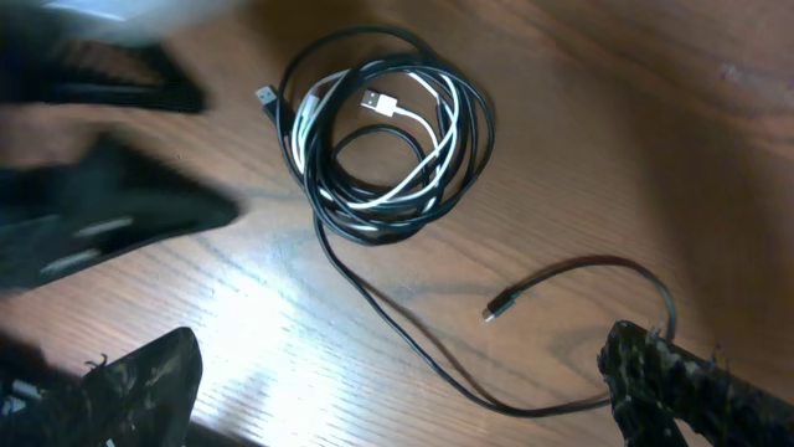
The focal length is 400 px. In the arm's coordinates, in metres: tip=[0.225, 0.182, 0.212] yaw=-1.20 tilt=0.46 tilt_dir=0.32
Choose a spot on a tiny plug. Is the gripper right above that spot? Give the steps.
Tiny plug: at (494, 309)
Going straight down, the gripper lands at: (387, 275)
Gap right in the image: about 0.085 m
Gap up in the image: about -0.028 m
Image right, in the arm's axes = (cos(yaw), sin(yaw)) = (cos(-1.20), sin(-1.20)) = (0.362, -0.932)
Image up, in the arm's axes = (-sin(yaw), cos(yaw)) = (0.932, 0.362)
Move = gap right * image right + gap up * image up = 0.085 * (0.362, -0.932) + (-0.028) * (0.932, 0.362) = (0.005, -0.089) m
New position = tip + move = (0.225, 0.182) + (0.005, -0.089) = (0.230, 0.093) m
Distance to move = sqrt(0.005^2 + (-0.089)^2) = 0.089 m
Lined up (within 0.02 m)? 0.089 >= 0.02, so no
